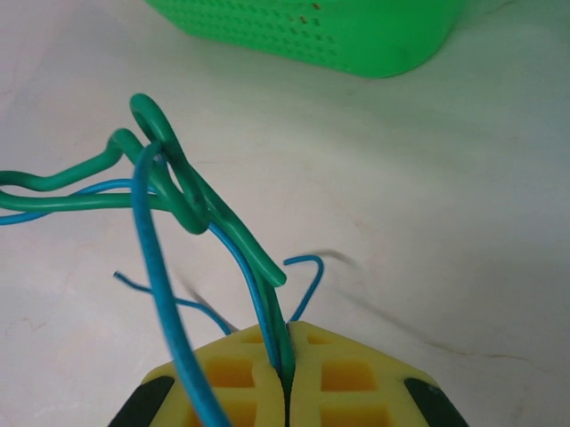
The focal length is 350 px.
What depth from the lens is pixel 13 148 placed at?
30.6 cm

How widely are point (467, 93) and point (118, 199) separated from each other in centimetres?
17.1

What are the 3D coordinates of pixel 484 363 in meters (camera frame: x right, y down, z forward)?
(0.081, 0.060, 0.140)

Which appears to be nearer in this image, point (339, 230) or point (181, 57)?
point (339, 230)

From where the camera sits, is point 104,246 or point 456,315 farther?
point 104,246

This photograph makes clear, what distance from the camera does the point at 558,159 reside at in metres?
0.152

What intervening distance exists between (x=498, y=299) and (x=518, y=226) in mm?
33

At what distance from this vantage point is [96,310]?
21.8cm

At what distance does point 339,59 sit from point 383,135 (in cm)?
4.7

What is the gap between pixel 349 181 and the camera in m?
0.184

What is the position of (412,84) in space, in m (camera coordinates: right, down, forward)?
(0.070, -0.070, 0.188)

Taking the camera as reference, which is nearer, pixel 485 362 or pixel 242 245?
pixel 242 245

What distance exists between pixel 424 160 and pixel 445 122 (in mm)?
23

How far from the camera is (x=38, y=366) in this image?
0.220m

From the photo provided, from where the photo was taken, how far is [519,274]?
0.474 ft

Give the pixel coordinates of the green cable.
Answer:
(177, 191)

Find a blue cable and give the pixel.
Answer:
[158, 267]

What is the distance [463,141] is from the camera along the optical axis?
169 millimetres

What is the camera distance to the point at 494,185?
158 millimetres
